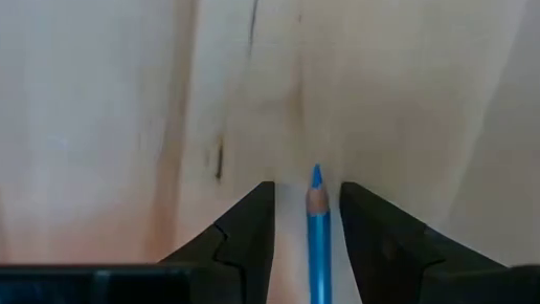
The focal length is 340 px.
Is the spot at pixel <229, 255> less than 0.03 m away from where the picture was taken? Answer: no
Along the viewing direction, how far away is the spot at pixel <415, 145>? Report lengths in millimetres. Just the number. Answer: 102
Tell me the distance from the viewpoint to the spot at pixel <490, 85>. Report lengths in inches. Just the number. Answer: 3.7
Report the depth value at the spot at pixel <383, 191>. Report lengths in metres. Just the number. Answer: 0.108
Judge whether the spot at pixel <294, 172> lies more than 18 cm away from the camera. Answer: no
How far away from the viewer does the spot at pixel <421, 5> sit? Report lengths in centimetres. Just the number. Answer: 8.8
